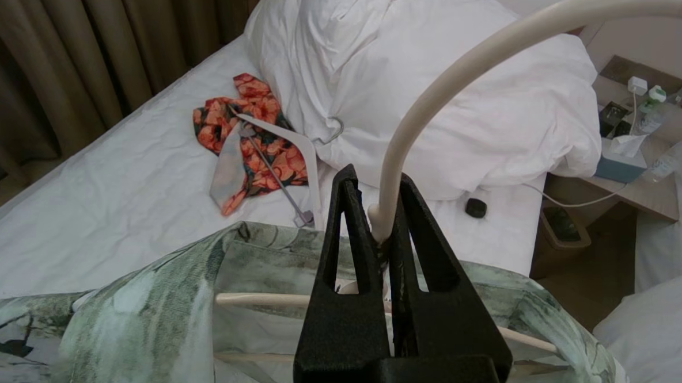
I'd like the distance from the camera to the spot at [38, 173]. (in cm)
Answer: approx. 162.4 cm
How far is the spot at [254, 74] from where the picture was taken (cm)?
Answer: approx. 124.2 cm
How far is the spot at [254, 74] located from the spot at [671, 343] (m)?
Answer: approx. 1.384 m
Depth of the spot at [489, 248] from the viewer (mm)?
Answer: approx. 971 mm
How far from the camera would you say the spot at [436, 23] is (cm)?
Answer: approx. 92.8 cm
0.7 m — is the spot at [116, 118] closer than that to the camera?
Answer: no
